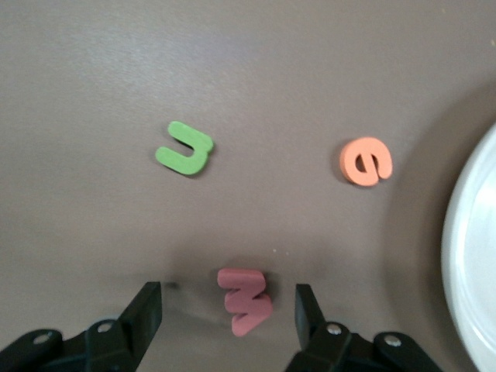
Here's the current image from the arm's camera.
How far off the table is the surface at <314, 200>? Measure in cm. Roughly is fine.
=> About 0 cm
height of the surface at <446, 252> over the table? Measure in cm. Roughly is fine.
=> About 2 cm
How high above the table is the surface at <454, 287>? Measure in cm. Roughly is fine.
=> About 2 cm
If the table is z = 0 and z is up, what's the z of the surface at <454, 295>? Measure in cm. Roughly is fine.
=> About 2 cm
